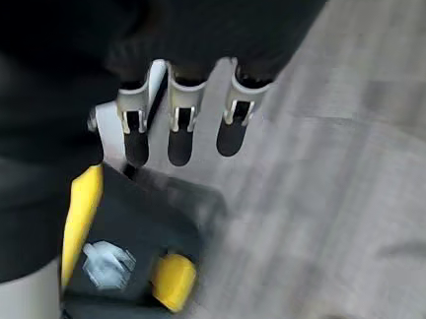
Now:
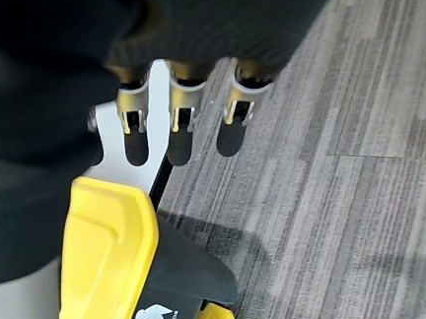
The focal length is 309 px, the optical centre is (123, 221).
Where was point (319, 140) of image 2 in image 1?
[284, 102]
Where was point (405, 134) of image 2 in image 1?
[362, 96]
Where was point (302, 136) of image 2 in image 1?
[269, 98]
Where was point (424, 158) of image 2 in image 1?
[372, 119]
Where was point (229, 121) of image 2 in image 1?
on the gripper
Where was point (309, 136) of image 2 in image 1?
[276, 98]
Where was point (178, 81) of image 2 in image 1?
on the gripper
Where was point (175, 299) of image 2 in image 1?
[125, 245]
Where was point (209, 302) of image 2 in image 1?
[172, 253]
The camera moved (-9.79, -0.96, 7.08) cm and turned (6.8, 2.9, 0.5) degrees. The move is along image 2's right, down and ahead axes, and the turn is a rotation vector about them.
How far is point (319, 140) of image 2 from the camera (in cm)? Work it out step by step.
Match in image 1: (284, 102)
Lens distortion: small
With the camera's turn undone = (284, 102) rotated by (-6.8, -2.9, -0.5) degrees = (258, 144)
Disparity in x = 258 - 319 = -61 px
Pixels from centre = 258 - 123 = 135 px
Depth = (focal length · move right - pixels from centre · move ahead) / disparity = (309 · (-9.79) - 135 · 7.08) / (-61) = (-3025.11 - 955.8) / (-61) = -3980.91 / (-61) = 65.3 cm
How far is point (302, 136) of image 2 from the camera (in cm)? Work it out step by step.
Match in image 1: (269, 98)
Lens distortion: small
With the camera's turn undone = (269, 98) rotated by (-6.8, -2.9, -0.5) degrees = (244, 140)
Disparity in x = 244 - 302 = -58 px
Pixels from centre = 244 - 123 = 121 px
Depth = (focal length · move right - pixels from centre · move ahead) / disparity = (309 · (-9.79) - 121 · 7.08) / (-58) = (-3025.11 - 856.68) / (-58) = -3881.79 / (-58) = 66.9 cm
